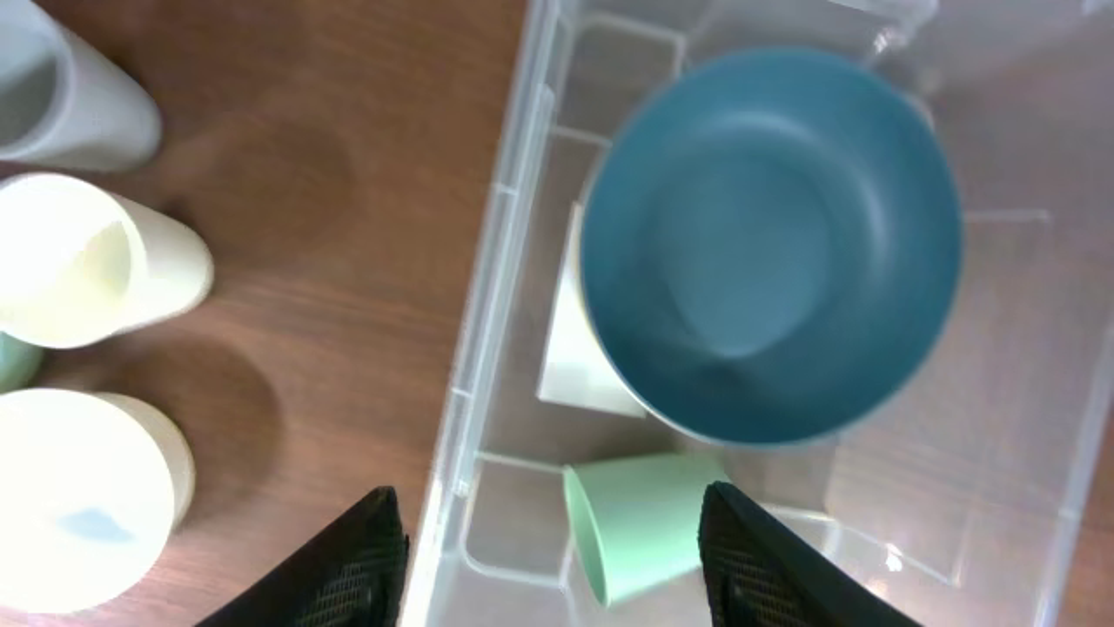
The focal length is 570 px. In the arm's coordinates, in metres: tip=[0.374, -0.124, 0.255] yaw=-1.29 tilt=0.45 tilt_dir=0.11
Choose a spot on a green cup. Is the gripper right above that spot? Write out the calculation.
Green cup: at (632, 497)
Going straight down, the gripper lands at: (523, 361)
Error right in the image ~ 0.059 m
Error up in the image ~ -0.067 m
Image right, in the arm's axes = (cos(yaw), sin(yaw)) = (cos(-1.29), sin(-1.29)) = (0.277, -0.961)
Image up, in the arm's axes = (-sin(yaw), cos(yaw)) = (0.961, 0.277)
Move = error right * image right + error up * image up = 0.059 * (0.277, -0.961) + (-0.067) * (0.961, 0.277) = (-0.048, -0.075) m
Goal = tip + move = (0.374, -0.124) + (-0.048, -0.075) = (0.326, -0.199) m
Length of the move = sqrt((-0.048)**2 + (-0.075)**2) = 0.089 m
Lined up (within 0.02 m)? 0.089 >= 0.02, so no
